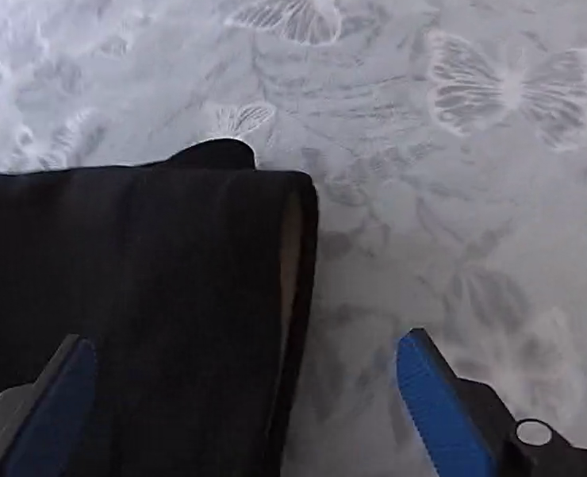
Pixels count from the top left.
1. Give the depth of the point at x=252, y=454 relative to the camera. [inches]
Approximately 7.1 inches.
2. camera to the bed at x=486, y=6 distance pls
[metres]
Somewhere near 0.281 metres.
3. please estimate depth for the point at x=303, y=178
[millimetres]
Estimated at 223 millimetres.
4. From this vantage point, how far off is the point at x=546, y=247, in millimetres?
Approximately 206 millimetres.
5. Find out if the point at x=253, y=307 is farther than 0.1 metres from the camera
Yes
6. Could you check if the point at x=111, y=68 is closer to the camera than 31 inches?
Yes
